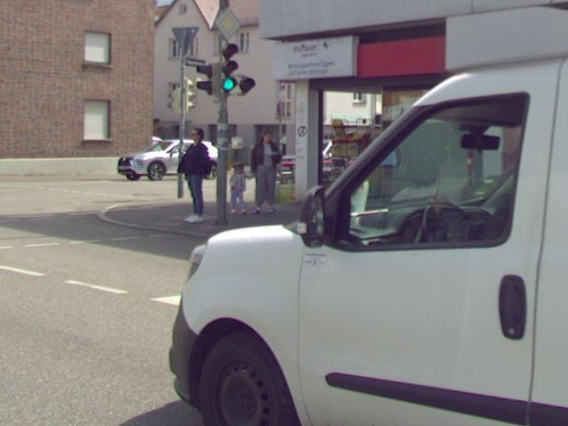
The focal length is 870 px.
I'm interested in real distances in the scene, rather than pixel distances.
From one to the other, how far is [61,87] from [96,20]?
132 inches

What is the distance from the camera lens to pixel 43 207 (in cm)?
2100

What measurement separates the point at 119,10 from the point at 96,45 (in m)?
1.96

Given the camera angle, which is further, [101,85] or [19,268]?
[101,85]

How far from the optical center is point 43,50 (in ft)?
121

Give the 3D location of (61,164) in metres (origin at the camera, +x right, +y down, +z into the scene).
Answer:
(-9.53, -2.09, 37.73)

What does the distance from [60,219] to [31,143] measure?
2002 centimetres

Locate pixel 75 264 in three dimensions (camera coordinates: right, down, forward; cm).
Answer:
(-253, 58, 1085)

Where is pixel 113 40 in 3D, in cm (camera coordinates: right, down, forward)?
(-776, -751, 3907)

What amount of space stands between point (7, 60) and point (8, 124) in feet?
8.17

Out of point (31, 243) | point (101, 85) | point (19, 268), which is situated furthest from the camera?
point (101, 85)

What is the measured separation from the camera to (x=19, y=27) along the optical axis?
1416 inches

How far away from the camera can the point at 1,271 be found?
10.2 meters

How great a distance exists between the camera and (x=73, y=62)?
3782 cm

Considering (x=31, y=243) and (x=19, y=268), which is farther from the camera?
(x=31, y=243)

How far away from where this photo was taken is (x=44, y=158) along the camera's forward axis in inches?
1466

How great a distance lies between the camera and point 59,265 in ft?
35.2

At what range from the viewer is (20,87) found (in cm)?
3618

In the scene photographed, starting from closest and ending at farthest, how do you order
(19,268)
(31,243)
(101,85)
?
(19,268) → (31,243) → (101,85)

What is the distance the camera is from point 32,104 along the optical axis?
3663cm

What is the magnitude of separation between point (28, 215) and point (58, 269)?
8885 mm

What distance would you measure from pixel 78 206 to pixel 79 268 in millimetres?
11262
